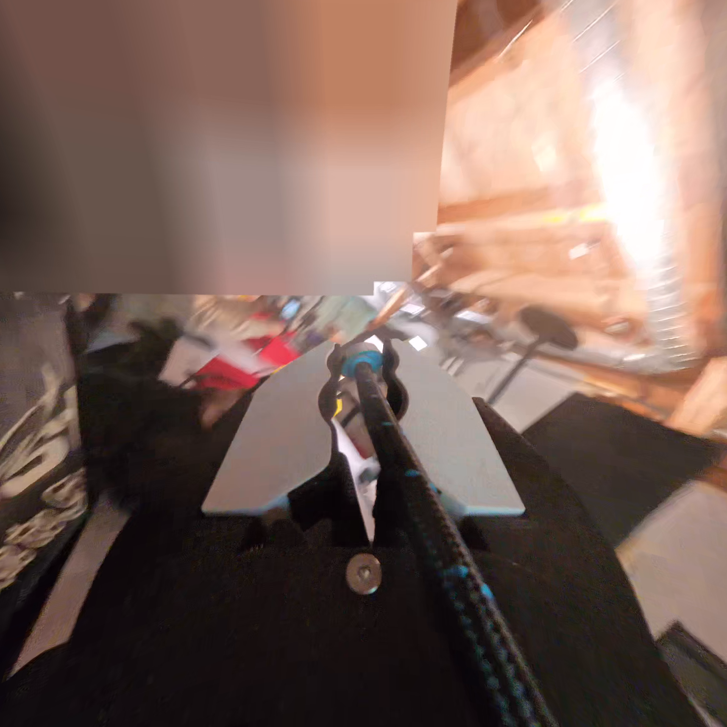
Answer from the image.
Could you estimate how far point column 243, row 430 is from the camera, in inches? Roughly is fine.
Roughly 3 inches.

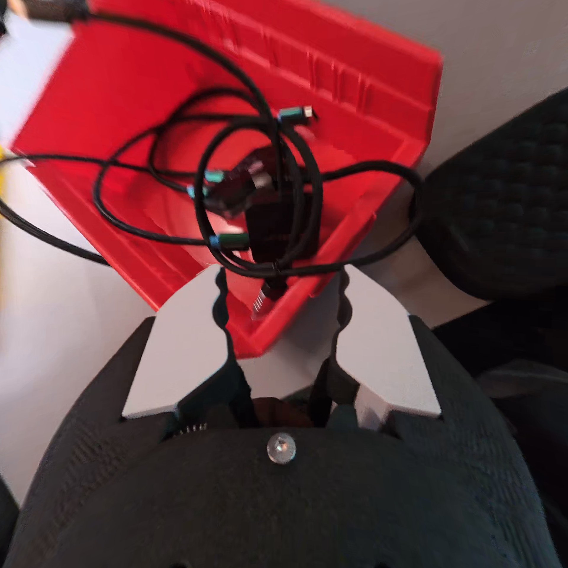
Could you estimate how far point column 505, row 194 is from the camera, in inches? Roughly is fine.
Roughly 7 inches.

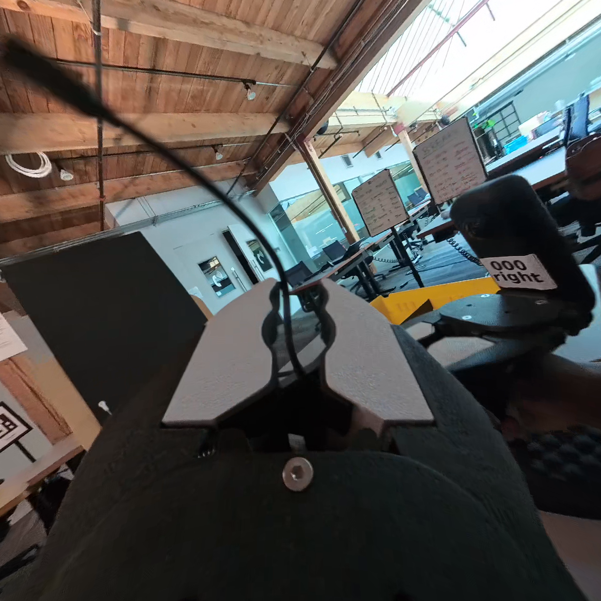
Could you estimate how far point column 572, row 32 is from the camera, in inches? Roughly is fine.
Roughly 151 inches.

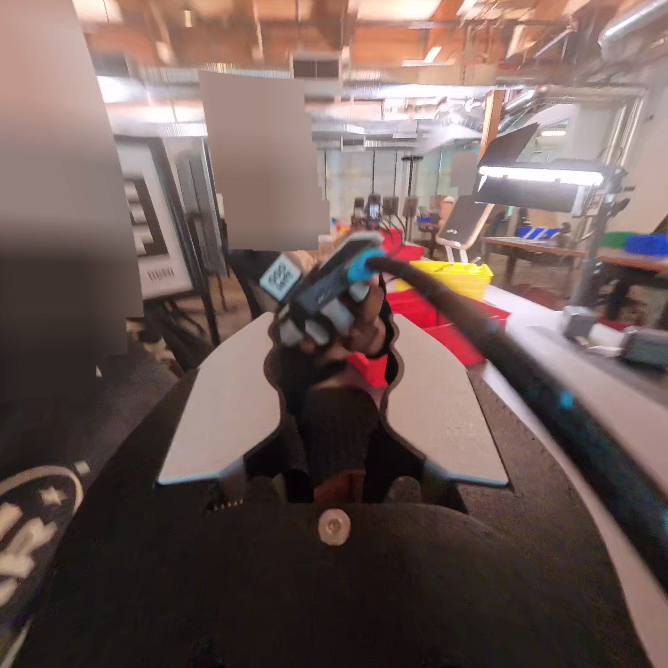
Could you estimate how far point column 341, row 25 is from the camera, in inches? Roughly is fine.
Roughly 146 inches.

